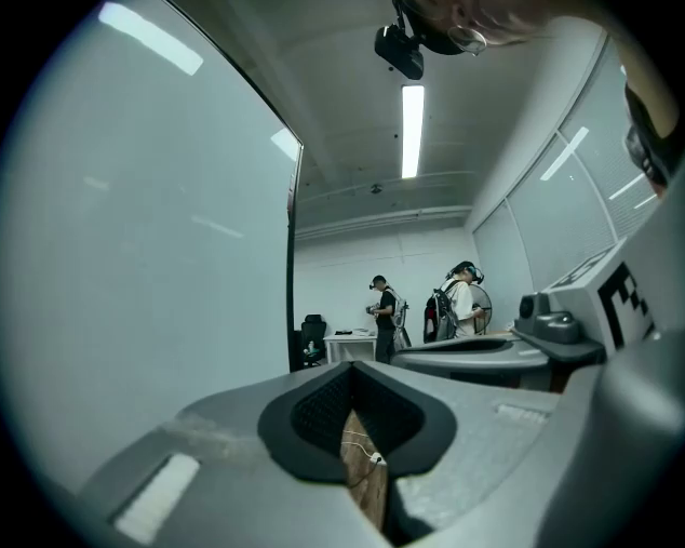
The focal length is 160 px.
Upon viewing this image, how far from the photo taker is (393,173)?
9.803 ft

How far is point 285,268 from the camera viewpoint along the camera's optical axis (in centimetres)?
40.4

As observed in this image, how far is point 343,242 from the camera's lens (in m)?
3.39

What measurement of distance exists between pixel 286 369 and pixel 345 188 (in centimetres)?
344.3

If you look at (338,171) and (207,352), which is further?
(338,171)

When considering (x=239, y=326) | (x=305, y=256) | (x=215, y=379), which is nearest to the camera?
(x=215, y=379)

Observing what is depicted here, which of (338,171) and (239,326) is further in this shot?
(338,171)

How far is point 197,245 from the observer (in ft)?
0.67

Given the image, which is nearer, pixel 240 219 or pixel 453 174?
pixel 240 219

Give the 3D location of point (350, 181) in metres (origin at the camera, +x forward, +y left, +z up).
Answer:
(3.259, -0.171, 2.014)

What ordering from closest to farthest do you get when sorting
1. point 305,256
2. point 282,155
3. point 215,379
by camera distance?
point 215,379 < point 282,155 < point 305,256

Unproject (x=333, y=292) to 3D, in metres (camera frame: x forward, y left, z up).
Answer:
(3.240, 0.184, -0.369)

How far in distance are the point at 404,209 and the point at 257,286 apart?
10.664ft

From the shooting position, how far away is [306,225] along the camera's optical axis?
3589mm

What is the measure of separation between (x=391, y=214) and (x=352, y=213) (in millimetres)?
816

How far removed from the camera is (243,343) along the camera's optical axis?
0.26 m

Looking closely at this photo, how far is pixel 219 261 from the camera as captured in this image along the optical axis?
24.2 cm

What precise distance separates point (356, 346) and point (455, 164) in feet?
12.46

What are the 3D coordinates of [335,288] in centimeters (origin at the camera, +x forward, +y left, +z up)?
(324.5, 14.0, -28.3)

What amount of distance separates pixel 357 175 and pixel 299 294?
2813 millimetres

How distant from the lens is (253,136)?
308mm

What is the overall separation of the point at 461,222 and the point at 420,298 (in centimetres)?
177.9

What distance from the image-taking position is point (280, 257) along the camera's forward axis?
388 millimetres
